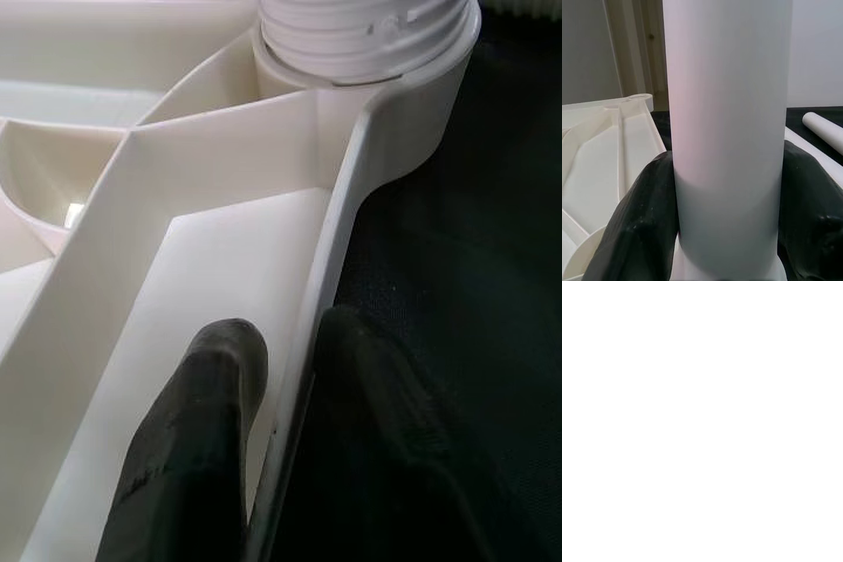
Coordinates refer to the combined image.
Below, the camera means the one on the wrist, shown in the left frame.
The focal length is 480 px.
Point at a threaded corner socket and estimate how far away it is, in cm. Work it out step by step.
Pixel: (369, 34)
Edge pixels: (263, 43), (447, 43)
Span in pixels = 447 - 263 = 184 px
Actual span: about 4.6 cm
Distance from the camera = focal length * actual span / span in pixels = 480 * 4.6 / 184 = 12.0 cm
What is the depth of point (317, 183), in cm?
14.5
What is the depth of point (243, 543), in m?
0.060
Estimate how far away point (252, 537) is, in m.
0.072
